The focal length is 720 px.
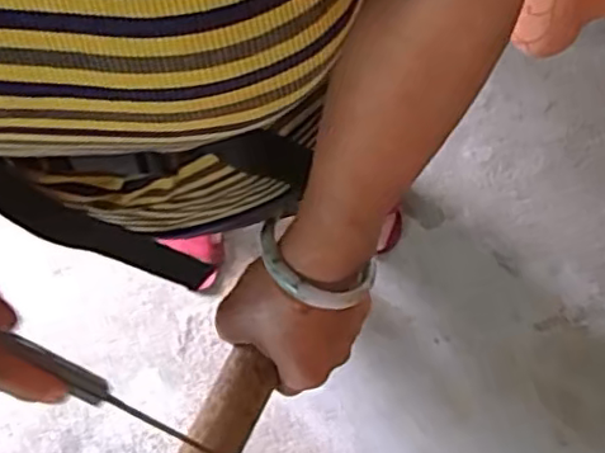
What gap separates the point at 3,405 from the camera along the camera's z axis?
1331 millimetres

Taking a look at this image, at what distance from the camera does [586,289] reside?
1290 mm

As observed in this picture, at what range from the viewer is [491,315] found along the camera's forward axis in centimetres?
130.7

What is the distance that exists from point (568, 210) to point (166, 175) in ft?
3.651

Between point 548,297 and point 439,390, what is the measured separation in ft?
0.870

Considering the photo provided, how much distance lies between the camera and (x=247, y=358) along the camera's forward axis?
45.6cm

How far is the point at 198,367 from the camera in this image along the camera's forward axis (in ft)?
4.306

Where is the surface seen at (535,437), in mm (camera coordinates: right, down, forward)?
(418, 377, 1247)

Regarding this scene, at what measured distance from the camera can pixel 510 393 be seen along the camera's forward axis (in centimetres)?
127.2

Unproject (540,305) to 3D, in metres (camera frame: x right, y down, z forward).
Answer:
(0.442, 0.146, 1.295)

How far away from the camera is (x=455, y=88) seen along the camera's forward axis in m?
0.332

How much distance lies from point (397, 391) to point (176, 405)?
1.285 feet

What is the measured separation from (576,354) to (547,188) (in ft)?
1.038

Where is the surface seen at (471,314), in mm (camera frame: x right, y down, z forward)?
(314, 163, 1311)

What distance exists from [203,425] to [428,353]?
0.910 meters

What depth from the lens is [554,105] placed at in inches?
53.61

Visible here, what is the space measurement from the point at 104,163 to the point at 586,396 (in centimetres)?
112.0

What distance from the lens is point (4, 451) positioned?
4.322 feet
